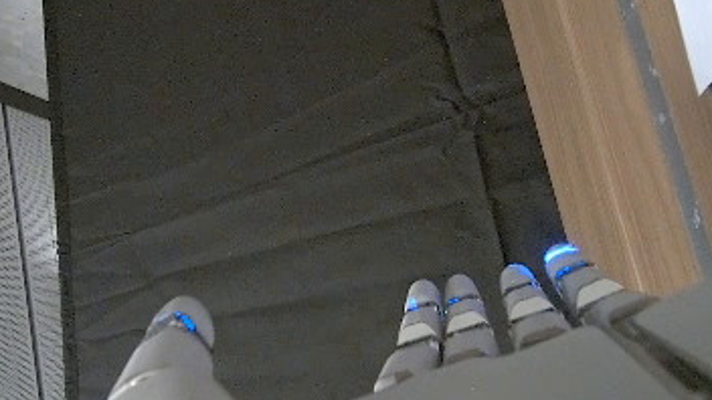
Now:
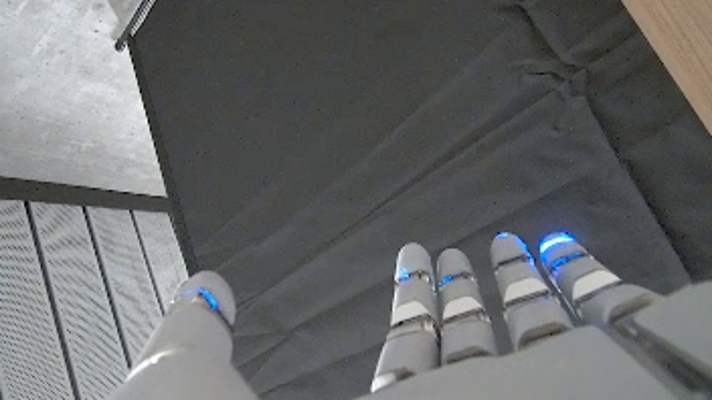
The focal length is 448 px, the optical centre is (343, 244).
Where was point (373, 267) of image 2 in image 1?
[258, 233]
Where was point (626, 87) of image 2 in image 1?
[507, 136]
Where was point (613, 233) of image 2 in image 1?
[470, 258]
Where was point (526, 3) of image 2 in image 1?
[447, 31]
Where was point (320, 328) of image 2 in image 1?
[189, 282]
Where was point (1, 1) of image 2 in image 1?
out of view
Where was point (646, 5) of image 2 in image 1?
[532, 69]
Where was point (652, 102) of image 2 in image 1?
[523, 155]
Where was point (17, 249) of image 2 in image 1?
out of view
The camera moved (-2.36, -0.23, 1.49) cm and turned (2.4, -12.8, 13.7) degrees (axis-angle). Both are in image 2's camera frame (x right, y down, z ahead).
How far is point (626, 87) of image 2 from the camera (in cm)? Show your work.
Match in image 1: (507, 136)
Lens distortion: small, but non-square pixels can throw off triangulation
Depth by eye ≈ 52.8 cm
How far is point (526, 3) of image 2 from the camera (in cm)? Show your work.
Match in image 1: (447, 31)
Lens distortion: small, but non-square pixels can throw off triangulation
Depth by eye ≈ 58.8 cm
